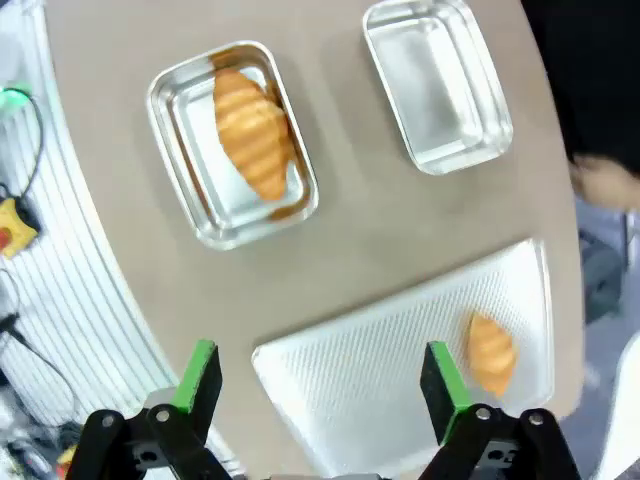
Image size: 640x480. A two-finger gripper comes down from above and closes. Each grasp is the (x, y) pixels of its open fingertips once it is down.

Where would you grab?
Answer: [[218, 151], [301, 121]]

